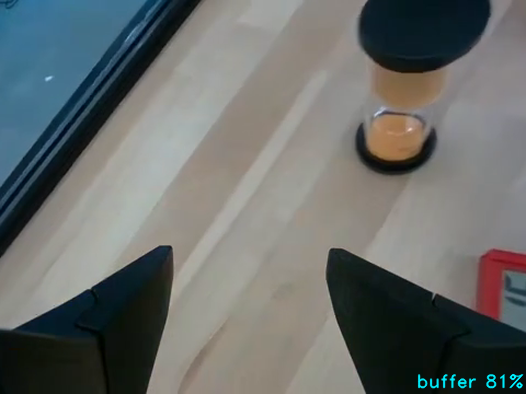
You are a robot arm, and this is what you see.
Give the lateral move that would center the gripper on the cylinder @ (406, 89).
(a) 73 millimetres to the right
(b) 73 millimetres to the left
(a)
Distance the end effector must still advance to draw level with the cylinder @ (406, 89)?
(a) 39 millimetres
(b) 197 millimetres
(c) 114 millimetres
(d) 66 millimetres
(d)
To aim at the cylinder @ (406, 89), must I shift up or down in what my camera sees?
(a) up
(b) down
(a)
